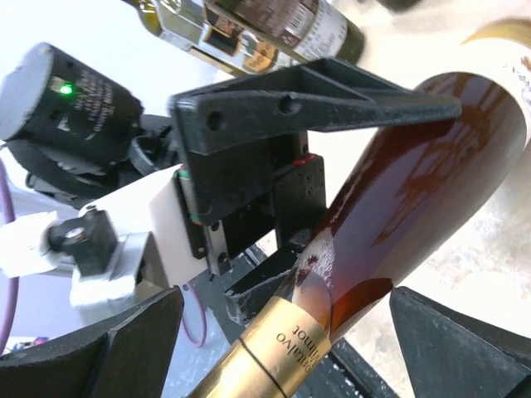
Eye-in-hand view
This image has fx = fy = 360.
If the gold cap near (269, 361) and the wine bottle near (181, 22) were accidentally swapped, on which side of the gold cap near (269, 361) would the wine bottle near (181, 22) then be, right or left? right
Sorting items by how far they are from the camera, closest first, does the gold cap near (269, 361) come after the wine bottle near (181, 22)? no
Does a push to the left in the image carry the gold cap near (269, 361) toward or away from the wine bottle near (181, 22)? toward
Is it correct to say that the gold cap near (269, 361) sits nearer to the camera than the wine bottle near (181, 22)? yes
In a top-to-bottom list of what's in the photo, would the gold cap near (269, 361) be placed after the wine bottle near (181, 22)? yes
